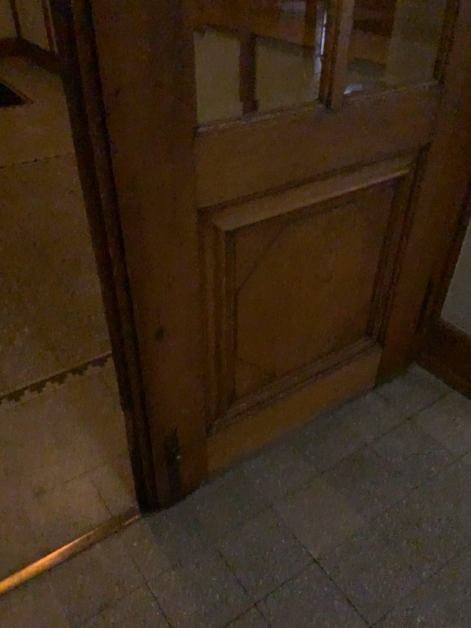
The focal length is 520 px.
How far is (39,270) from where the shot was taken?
103 inches

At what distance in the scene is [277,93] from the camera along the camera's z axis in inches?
117

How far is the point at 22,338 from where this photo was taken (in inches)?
85.5

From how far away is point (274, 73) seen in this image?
9.67 feet

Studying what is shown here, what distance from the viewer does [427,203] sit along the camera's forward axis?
1.52m

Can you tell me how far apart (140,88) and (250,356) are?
0.77 meters

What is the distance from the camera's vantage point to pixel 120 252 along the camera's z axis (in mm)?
1019

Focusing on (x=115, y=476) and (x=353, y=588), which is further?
(x=115, y=476)

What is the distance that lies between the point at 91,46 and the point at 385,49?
188 centimetres

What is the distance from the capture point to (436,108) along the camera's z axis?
135 cm

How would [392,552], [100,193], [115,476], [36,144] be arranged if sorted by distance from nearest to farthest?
[100,193], [392,552], [115,476], [36,144]

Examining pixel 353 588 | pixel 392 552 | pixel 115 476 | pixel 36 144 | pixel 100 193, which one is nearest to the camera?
pixel 100 193

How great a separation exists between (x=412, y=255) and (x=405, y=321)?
29 cm

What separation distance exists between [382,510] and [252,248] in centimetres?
88

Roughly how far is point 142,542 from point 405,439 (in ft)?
2.93

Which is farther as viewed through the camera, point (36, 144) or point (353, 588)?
point (36, 144)

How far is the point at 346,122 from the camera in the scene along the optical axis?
46.2 inches

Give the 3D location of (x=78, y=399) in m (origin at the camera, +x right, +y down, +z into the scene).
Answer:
(-0.56, 0.33, 1.88)

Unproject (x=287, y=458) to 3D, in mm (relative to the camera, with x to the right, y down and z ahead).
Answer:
(167, 483, 1664)

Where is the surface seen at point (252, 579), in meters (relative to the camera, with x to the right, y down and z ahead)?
(0.05, 0.70, 1.35)

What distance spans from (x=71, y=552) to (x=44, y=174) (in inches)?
112

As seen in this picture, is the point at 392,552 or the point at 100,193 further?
the point at 392,552

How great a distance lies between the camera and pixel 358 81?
7.38 feet
